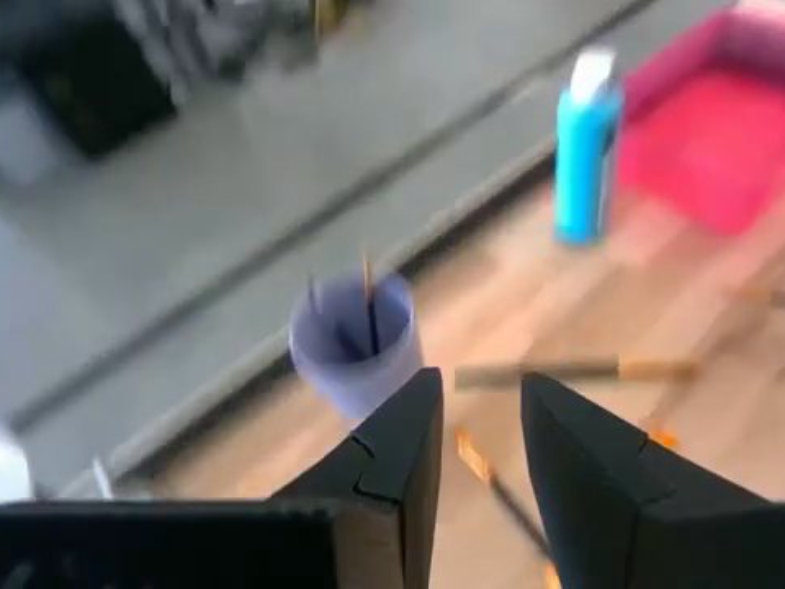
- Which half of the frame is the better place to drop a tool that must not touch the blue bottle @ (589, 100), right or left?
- Left
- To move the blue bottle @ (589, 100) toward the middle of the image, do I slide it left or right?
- Left
